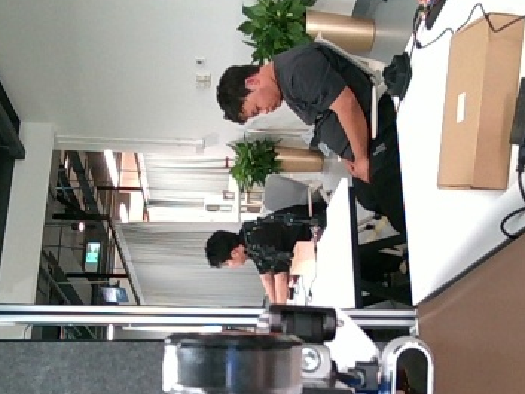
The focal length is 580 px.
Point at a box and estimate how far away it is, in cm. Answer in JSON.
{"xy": [485, 57], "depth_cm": 96.8}
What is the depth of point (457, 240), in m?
1.200
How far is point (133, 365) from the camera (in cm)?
137.9
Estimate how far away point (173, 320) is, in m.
1.337
